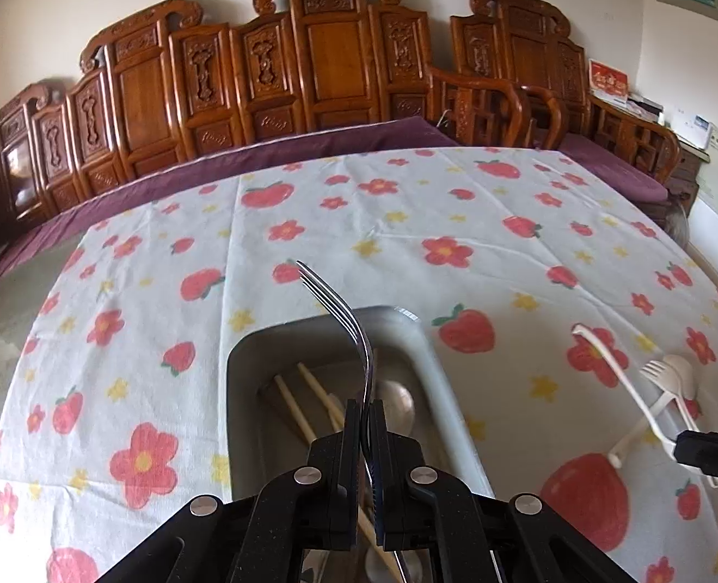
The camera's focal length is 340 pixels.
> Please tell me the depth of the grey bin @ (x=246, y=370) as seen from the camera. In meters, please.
Around 0.204 m.
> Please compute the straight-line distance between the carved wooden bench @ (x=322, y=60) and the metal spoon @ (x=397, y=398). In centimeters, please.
Around 116.8 cm.
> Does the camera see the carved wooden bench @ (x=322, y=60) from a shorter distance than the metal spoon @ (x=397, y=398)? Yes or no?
No.
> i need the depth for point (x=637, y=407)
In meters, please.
Around 0.194 m.
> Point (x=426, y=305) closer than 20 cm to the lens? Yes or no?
No.
